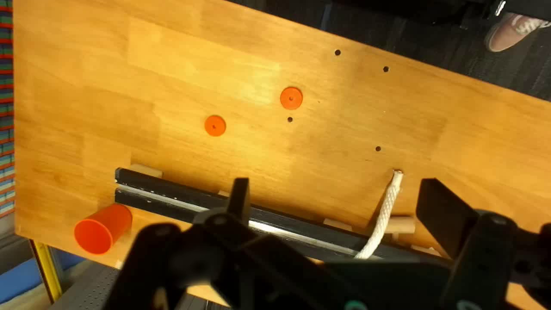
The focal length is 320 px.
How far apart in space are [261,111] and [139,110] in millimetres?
233

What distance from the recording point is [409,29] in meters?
1.270

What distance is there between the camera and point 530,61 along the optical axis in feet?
4.081

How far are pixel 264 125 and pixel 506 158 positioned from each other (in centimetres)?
40.3

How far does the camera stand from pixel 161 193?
57.0 cm

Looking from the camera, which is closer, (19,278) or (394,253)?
(394,253)

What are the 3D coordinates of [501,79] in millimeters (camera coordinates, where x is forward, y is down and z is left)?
(1282, -314, -909)

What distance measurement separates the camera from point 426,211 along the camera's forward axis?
0.503 ft

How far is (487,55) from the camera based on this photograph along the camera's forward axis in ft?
4.139

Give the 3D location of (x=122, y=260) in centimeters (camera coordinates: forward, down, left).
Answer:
(70.9, 23.3, 34.7)

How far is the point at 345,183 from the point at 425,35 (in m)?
1.001

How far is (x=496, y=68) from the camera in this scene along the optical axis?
1.271 metres

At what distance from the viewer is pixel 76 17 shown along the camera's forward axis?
0.553 m

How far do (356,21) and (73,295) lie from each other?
5.090 feet

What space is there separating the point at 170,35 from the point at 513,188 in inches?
24.93

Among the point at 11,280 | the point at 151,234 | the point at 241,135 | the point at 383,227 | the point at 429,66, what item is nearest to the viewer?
the point at 151,234

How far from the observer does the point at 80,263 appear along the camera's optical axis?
1331 millimetres

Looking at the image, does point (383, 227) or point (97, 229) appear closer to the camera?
point (383, 227)

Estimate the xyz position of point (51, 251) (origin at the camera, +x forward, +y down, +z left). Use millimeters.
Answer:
(1194, 357, 850)

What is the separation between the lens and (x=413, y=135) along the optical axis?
1.729 feet

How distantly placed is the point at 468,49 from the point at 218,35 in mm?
1160

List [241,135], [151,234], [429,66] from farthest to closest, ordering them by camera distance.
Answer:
[241,135], [429,66], [151,234]

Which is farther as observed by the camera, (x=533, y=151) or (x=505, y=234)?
(x=533, y=151)
